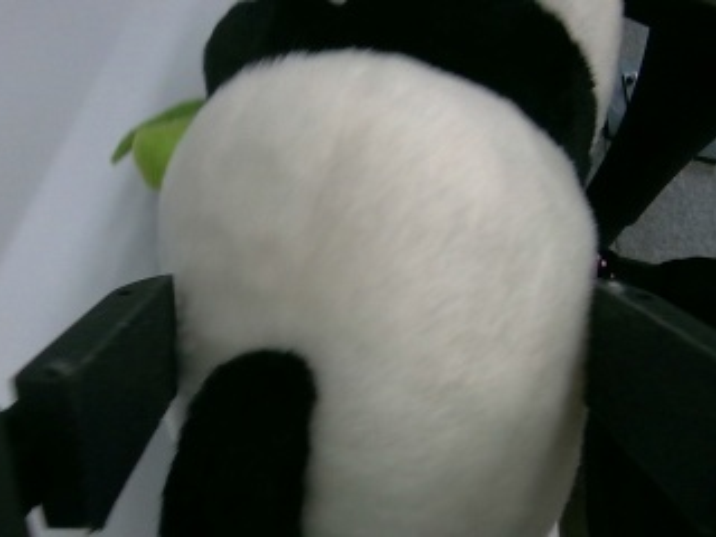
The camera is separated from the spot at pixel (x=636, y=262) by 449 millimetres.
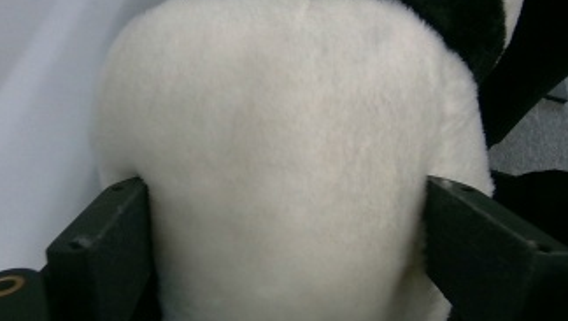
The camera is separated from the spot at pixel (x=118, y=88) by 84 millimetres.
